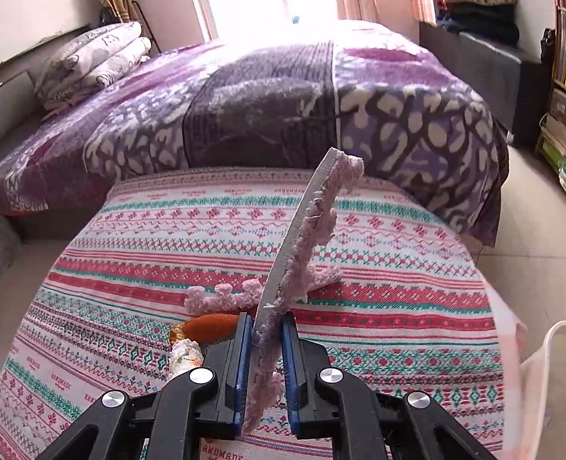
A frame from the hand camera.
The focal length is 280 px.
The depth at point (66, 387) is 21.1 centimeters.
Point (486, 210) has a depth from the camera of 39.8 centimeters.
Between point (297, 312) and point (212, 133), the one that lies farther from the camera is point (212, 133).
The real-world distance between point (297, 312) and point (194, 89) is approximately 48.6 centimeters.
Measured from the camera, point (194, 89) is 51.0 centimeters away.
The camera's distance to point (212, 359) comes out to 8.3 centimeters.
Point (240, 98) and point (66, 387) are 48.6 centimeters apart.
From the viewpoint of this photo, point (240, 98) is 43.7 centimeters away.
